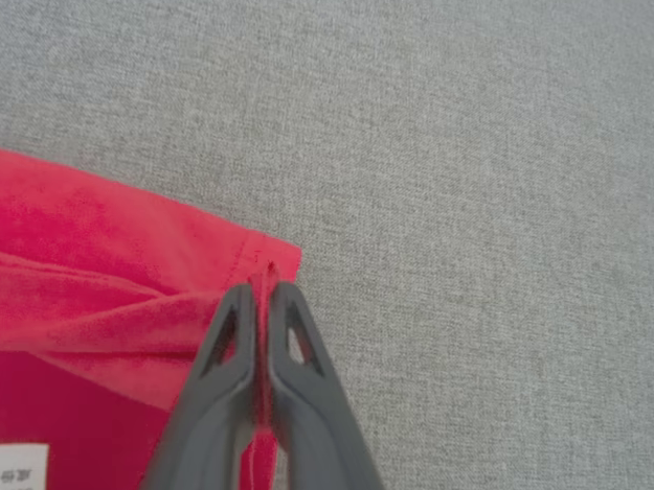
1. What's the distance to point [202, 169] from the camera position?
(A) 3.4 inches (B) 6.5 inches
B
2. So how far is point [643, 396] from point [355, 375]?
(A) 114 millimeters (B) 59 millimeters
A
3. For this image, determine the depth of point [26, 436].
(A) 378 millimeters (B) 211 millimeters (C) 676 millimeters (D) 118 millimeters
D
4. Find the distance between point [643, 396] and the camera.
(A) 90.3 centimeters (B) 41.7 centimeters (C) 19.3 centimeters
C
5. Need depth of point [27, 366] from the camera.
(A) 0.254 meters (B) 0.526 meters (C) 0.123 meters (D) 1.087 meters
C
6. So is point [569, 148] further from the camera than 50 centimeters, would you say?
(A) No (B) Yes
A
